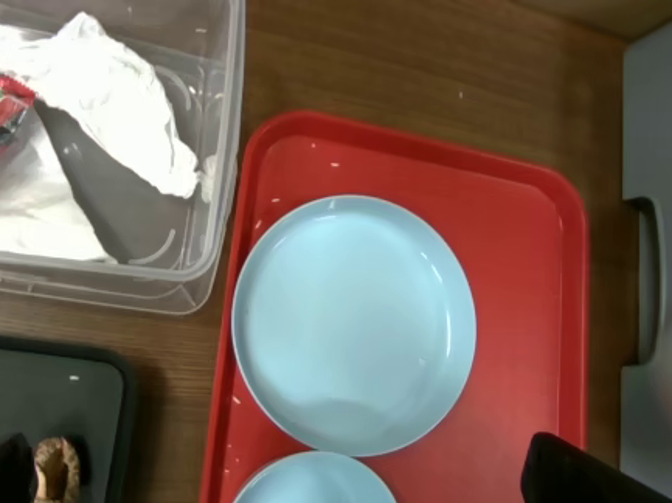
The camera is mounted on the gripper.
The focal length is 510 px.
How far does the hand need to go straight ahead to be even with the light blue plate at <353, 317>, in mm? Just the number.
254
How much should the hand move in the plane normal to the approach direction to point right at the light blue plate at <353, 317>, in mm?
right 52; down 117
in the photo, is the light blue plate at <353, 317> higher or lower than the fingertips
higher
